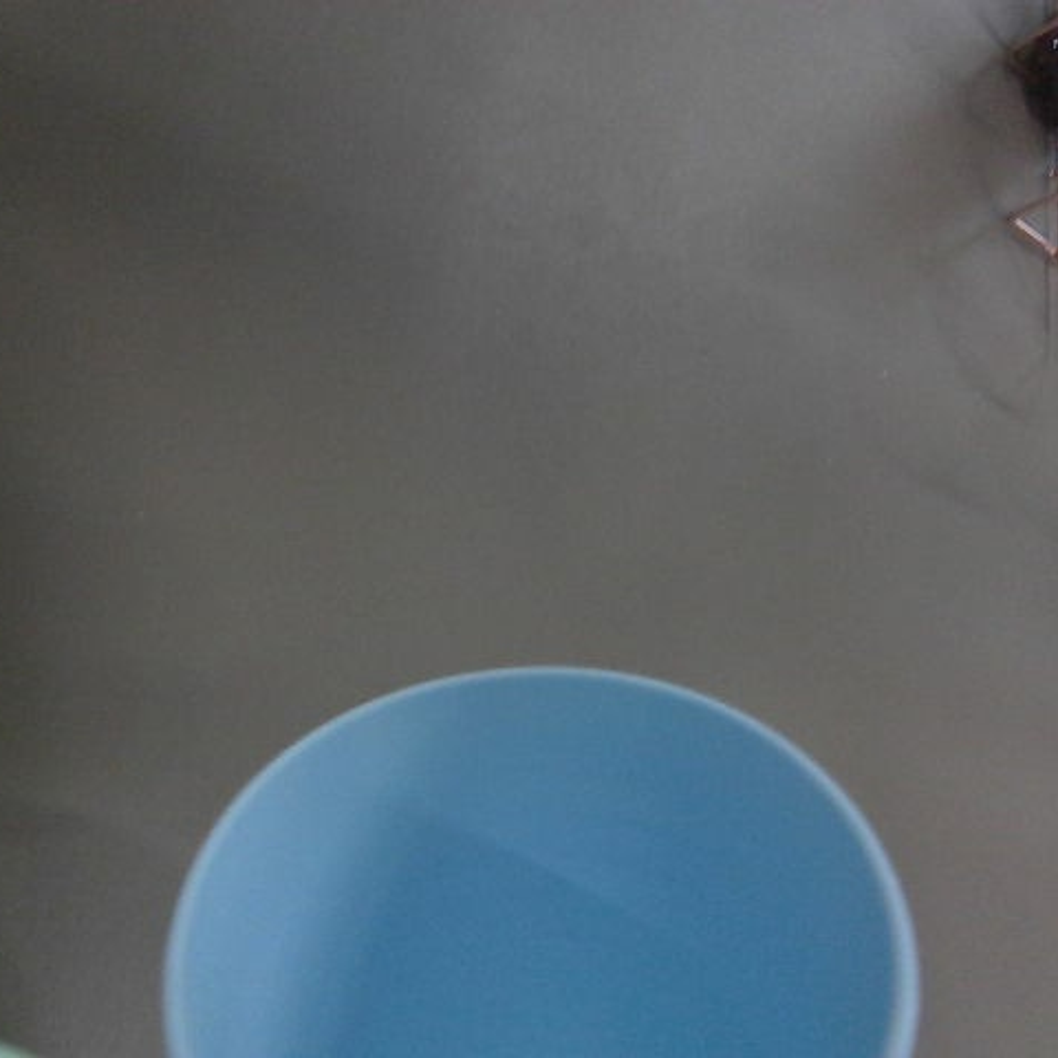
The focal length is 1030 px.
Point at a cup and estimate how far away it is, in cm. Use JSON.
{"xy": [536, 880], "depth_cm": 15.7}
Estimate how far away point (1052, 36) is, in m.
0.476
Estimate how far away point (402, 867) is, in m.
0.154
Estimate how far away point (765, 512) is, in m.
0.346
